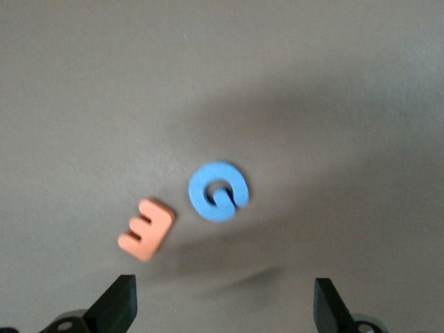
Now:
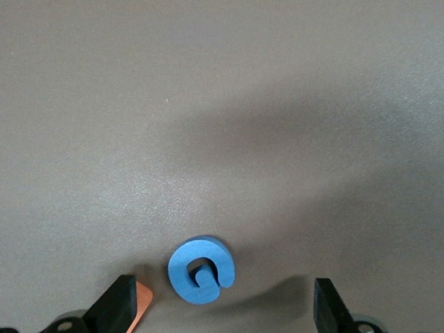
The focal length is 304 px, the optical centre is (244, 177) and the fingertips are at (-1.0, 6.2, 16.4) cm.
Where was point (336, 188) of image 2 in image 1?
[338, 169]
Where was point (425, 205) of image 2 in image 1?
[425, 180]
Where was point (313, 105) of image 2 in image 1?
[319, 90]
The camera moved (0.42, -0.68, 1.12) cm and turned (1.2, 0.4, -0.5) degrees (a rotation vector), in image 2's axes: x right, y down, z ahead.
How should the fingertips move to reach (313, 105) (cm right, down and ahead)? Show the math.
Same point in image 1: (319, 90)
Lens distortion: small
Without the rotation = (319, 90) rotated by (-1.2, -0.4, 0.5) degrees = (317, 98)
Shift in y = 98 - 105 = -7 px, too small to triangulate
Depth by eye ≈ 15.0 cm
Right of the camera = (x - centre x) · depth / focal length = (313 - 244) · 15.0 / 304 = 3.4 cm
Down from the camera = (y - centre y) · depth / focal length = (105 - 177) · 15.0 / 304 = -3.6 cm
Offset = (right, down, depth) - fingertips = (3.4, -3.6, 15.0) - (-1.0, 6.2, 16.4) = (4.4, -9.8, -1.4) cm
Between the fingers? no
